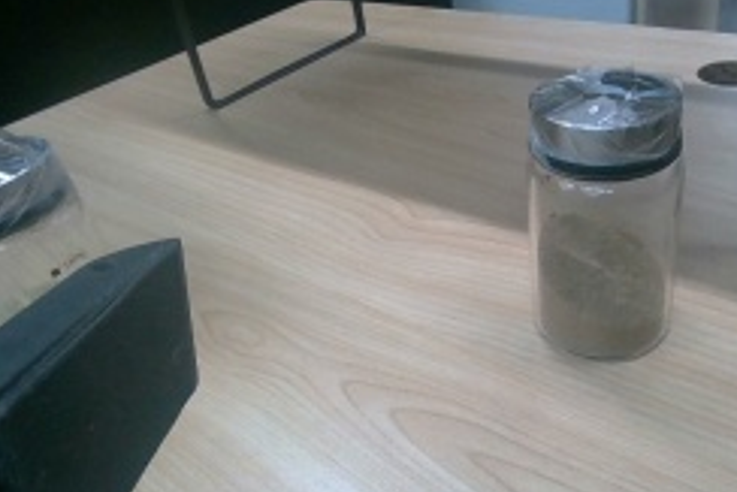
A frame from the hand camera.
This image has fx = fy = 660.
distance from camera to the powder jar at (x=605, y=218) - 26.3 cm
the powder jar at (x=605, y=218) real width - 6.1 cm
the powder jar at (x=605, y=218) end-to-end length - 13.1 cm
